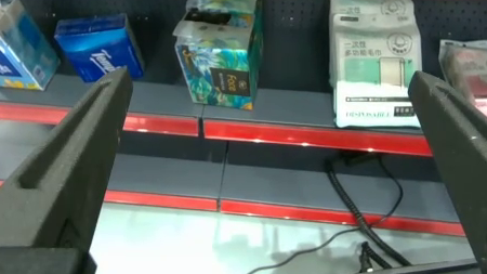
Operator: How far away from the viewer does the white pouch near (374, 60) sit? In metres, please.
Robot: 0.724 m
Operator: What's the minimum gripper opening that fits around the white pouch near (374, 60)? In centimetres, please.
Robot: 16.5 cm
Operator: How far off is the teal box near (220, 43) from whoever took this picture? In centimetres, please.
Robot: 62.3 cm
